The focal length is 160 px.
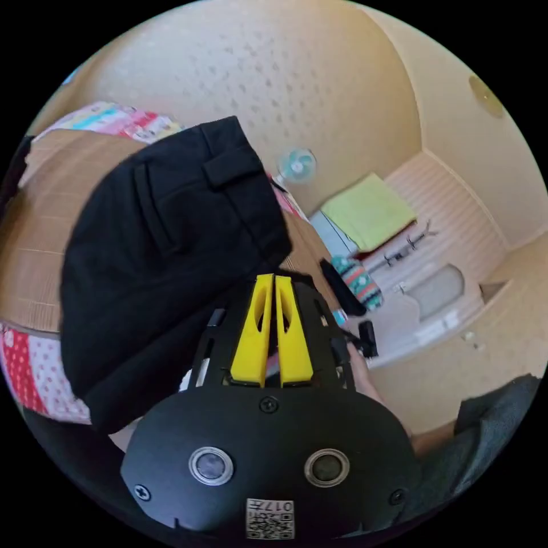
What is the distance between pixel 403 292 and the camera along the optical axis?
1802 mm

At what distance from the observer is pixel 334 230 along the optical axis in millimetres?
2041

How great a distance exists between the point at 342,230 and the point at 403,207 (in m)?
0.924

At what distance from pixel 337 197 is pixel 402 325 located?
2.031m

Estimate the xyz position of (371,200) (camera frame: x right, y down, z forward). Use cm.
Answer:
(129.8, -107.6, 181.8)

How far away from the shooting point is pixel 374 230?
1791 mm

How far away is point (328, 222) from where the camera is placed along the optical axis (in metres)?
2.092

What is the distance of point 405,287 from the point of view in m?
1.782

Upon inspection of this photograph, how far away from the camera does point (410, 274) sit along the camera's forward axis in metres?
1.731

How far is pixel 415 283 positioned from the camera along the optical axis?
1.691m

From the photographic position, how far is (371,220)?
5.946 ft

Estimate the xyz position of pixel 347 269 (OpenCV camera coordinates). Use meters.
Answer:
(0.368, -0.053, 0.793)

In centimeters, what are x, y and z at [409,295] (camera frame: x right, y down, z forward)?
(181.0, 22.0, 174.7)

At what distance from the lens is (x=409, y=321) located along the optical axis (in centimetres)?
173.1

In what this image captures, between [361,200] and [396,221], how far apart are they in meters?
0.561
